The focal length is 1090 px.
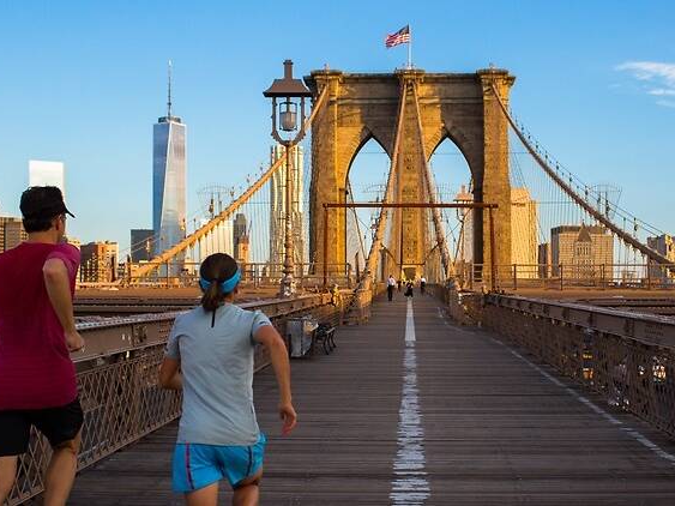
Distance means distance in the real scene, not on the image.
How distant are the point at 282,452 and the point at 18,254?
4204mm

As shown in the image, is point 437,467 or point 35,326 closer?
point 35,326

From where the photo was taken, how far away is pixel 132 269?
6013 cm

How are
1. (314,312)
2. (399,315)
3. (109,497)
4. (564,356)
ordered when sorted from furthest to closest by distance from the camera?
(399,315), (314,312), (564,356), (109,497)

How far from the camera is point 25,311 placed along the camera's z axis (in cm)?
481

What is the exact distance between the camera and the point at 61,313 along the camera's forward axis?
4.83 m

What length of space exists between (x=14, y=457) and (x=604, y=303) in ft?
88.6

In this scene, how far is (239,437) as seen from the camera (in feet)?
15.4

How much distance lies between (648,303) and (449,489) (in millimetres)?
26861

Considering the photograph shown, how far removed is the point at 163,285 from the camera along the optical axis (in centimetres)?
5592

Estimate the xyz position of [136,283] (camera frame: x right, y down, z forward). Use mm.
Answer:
(-10020, 1521, 54212)

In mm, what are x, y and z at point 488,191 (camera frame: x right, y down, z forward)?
(10924, -4467, 79260)

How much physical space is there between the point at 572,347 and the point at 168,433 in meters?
7.20

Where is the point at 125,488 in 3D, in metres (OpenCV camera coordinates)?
(-1.40, 1.55, 7.18)

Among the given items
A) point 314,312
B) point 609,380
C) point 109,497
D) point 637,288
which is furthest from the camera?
point 637,288

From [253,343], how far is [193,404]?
37 centimetres

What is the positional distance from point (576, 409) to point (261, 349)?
5.90m

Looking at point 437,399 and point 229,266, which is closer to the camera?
point 229,266

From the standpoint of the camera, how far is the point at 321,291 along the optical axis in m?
32.9

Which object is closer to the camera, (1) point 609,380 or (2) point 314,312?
(1) point 609,380

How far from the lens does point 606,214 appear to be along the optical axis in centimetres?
6327

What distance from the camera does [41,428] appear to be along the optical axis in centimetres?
496

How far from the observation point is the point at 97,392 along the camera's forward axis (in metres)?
8.10
